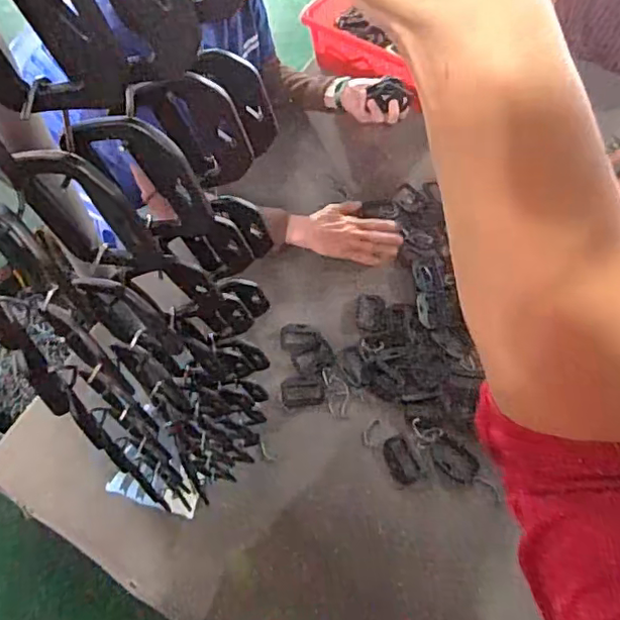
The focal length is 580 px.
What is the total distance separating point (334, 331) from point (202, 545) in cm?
33.5

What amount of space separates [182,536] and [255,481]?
111 mm

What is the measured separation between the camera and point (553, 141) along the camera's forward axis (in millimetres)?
168

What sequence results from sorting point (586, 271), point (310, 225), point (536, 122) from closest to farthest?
point (536, 122) → point (586, 271) → point (310, 225)

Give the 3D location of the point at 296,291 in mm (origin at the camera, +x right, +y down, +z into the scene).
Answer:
(-23, -32, 900)

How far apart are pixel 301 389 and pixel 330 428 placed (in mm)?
68

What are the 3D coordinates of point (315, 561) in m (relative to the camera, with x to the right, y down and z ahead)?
(0.004, 0.297, 0.743)

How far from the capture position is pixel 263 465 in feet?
2.570

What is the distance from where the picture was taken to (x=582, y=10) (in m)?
1.058

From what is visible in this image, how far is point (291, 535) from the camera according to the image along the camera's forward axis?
756mm

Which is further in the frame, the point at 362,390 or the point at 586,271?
the point at 362,390

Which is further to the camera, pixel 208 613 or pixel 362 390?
pixel 362 390

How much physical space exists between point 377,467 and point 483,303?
0.595 m

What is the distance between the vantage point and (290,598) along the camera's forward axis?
729 millimetres

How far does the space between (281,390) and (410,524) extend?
0.235m

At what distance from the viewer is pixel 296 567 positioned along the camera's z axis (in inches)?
29.20

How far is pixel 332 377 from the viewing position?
33.55 inches

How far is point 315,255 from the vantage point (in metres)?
0.923

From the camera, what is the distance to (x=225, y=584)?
28.93 inches

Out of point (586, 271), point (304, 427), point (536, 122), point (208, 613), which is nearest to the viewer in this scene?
point (536, 122)

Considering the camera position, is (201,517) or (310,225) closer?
(201,517)

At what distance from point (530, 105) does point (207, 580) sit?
0.715 m

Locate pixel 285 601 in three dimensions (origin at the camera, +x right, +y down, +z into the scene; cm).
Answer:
(-3.2, 33.5, 72.8)
